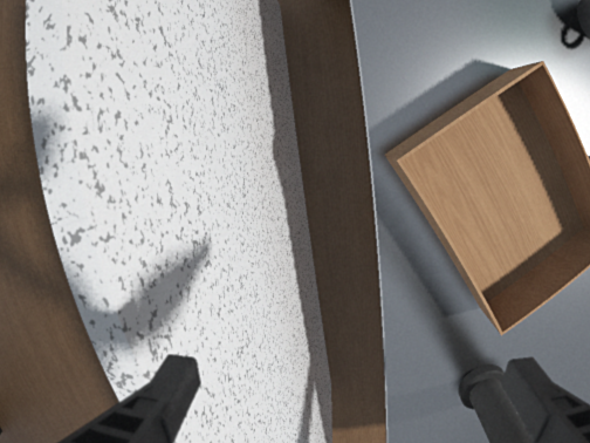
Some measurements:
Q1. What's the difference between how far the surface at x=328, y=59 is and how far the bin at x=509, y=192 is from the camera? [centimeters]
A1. Roughly 56.8 cm

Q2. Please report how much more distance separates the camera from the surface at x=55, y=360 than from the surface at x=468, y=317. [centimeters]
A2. Roughly 92.3 cm

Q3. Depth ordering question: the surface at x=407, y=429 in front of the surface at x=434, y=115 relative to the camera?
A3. No

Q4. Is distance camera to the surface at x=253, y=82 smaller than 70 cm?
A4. Yes

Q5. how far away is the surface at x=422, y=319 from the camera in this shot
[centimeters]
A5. Roughly 48.6 cm

